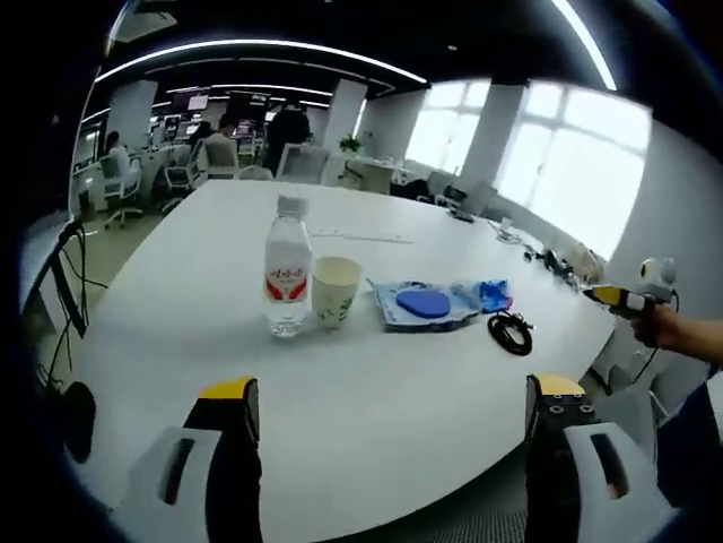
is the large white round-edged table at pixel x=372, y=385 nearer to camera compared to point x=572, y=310 yes
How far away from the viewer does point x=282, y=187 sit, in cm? The depth is 90 centimeters.
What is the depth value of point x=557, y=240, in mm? Somewhere near 2018 millimeters.
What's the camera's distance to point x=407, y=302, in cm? The camera is 41 centimeters from point x=407, y=302.
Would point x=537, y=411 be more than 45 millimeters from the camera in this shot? yes
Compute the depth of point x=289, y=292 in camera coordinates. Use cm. Somewhere near 25 centimeters.
